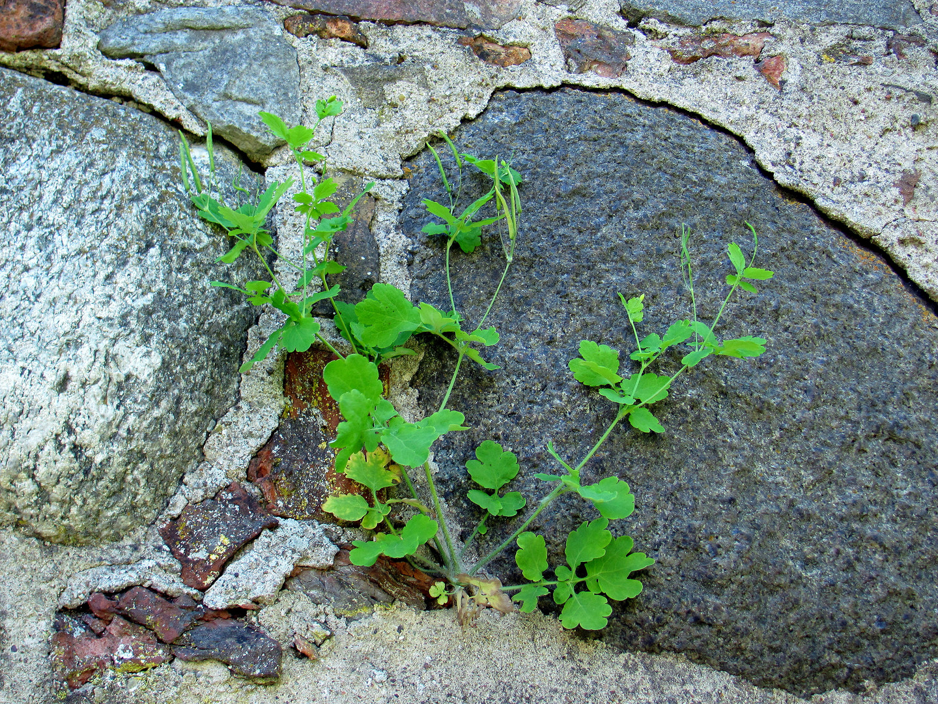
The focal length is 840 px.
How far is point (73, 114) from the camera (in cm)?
58.0
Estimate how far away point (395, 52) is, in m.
0.701
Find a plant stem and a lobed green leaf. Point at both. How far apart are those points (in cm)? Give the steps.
Plant stem: at (443, 522), depth ~ 53.5 cm
Lobed green leaf: at (618, 570), depth ~ 52.1 cm
Difference across the image ~ 11.2 cm
Depth difference = 53.5 - 52.1 = 1.4 cm
Total distance = sqrt(difference across the image**2 + depth difference**2) = sqrt(11.2**2 + 1.4**2) = 11.3 cm
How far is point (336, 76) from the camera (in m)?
0.684
